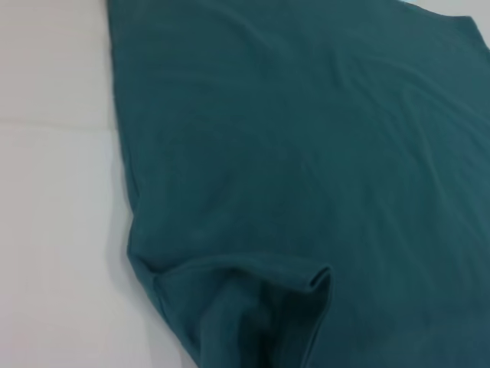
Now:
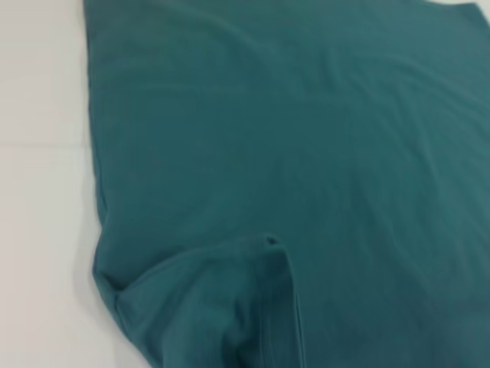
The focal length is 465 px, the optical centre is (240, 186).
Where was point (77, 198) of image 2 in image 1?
[107, 179]
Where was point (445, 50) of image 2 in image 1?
[443, 61]
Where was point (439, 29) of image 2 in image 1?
[438, 40]
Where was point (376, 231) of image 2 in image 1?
[384, 230]
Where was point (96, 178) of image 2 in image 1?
[125, 161]
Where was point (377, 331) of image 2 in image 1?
[387, 324]
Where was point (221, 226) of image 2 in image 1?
[244, 216]
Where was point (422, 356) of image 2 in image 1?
[427, 349]
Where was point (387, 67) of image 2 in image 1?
[392, 72]
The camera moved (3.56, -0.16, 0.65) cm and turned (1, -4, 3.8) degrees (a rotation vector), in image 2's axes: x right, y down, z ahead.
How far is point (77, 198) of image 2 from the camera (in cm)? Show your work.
Match in image 1: (107, 179)
Lens distortion: small
Without the rotation = (107, 179) rotated by (-1, 4, -3.8) degrees = (142, 195)
Shift in x = 142 − 77 = 65 px
Pixels from centre = 142 − 240 = -98 px
Depth = (focal length × move right − pixels from centre × move ahead) / shift = (465 × 3.56 − (-98) × 0.65) / 65 = (1655.4 − (-63.7)) / 65 = 1719.1 / 65 = 26.4 cm
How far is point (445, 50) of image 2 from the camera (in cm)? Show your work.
Match in image 1: (443, 61)
Lens distortion: small
Without the rotation = (443, 61) rotated by (-1, 4, -3.8) degrees = (473, 51)
Shift in x = 473 − 445 = 28 px
Pixels from centre = 473 − 240 = 233 px
Depth = (focal length × move right − pixels from centre × move ahead) / shift = (465 × 3.56 − 233 × 0.65) / 28 = (1655.4 − 151.45) / 28 = 1503.95 / 28 = 53.7 cm
